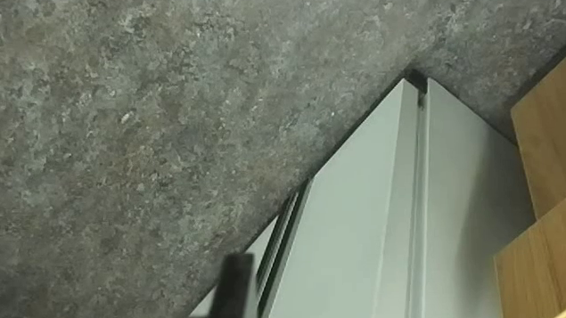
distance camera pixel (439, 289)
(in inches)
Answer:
About 28.8 inches.
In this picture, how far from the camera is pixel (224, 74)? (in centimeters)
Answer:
About 144.2 centimeters.
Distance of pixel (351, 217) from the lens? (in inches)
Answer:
About 36.3 inches.
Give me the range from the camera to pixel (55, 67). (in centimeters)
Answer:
About 152.4 centimeters.
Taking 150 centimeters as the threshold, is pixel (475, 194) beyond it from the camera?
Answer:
Nope.
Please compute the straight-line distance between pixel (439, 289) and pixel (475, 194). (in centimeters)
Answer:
About 31.3 centimeters.
